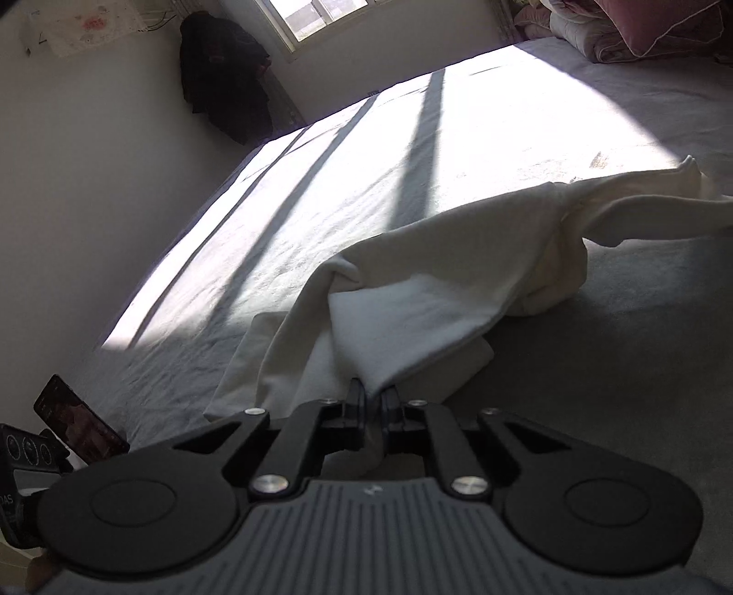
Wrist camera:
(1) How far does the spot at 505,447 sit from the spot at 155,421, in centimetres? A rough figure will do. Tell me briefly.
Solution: Measured in 3D, the distance from the spot at 155,421 to the spot at 505,447 is 45 cm.
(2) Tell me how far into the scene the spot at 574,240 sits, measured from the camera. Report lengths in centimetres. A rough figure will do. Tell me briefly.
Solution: The distance between the lens and the spot at 574,240 is 16 cm.
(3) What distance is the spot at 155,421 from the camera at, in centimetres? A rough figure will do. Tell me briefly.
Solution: Along the camera's viewing axis, the spot at 155,421 is 36 cm out.
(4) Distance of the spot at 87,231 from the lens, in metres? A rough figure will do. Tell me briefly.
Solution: Measured from the camera, the spot at 87,231 is 1.22 m away.
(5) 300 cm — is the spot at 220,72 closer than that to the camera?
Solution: Yep
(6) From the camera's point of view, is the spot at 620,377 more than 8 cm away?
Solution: Yep
